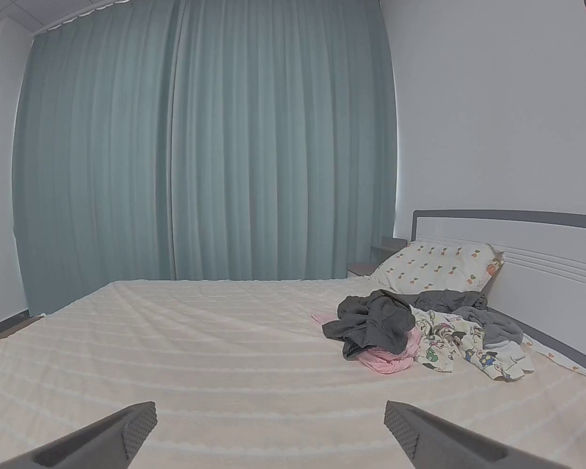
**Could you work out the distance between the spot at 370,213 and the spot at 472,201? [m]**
0.855 meters.

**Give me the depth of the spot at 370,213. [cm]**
189.0 centimeters.

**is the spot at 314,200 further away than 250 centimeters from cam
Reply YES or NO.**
NO.

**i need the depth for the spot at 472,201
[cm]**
108.5 centimeters.

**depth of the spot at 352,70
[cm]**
177.3 centimeters.

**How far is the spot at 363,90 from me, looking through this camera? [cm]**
179.4 centimeters.

